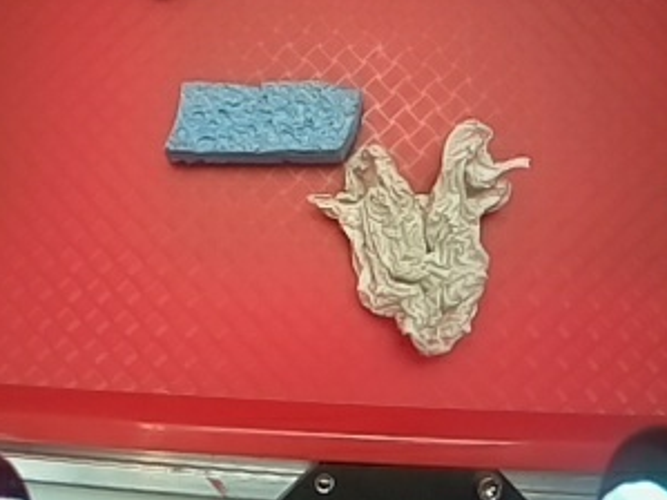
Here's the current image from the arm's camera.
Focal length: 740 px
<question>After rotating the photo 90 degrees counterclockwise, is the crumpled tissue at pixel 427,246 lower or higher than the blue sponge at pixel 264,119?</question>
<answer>Higher</answer>
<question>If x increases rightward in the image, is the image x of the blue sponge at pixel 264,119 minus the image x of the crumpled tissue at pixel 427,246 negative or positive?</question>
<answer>Negative</answer>
